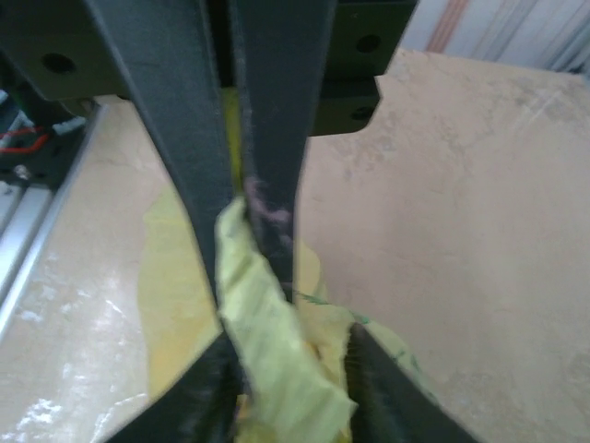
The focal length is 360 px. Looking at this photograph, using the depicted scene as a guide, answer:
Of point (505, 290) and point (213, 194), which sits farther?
point (505, 290)

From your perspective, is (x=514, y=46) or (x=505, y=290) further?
(x=514, y=46)

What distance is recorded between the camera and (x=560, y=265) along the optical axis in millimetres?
407

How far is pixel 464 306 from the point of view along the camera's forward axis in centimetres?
36.6

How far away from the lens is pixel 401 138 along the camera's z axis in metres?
0.478

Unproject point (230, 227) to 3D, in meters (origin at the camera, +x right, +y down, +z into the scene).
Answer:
(-0.010, 0.001, 0.061)

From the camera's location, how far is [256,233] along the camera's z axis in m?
0.064

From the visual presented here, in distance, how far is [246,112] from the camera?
6.2 cm

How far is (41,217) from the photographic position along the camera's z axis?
35.9 cm

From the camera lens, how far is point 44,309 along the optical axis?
1.038ft

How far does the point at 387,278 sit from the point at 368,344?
30.5 cm

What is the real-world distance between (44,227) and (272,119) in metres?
0.380

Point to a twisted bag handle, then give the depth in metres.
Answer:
(277, 360), 0.060 metres

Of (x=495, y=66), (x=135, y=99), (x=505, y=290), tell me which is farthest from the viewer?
(x=495, y=66)

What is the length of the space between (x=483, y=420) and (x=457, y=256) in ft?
0.520

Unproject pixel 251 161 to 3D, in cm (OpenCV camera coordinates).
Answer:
(-0.7, -1.0, 6.2)

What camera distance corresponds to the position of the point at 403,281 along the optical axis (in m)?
0.372

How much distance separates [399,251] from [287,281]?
34.5 centimetres
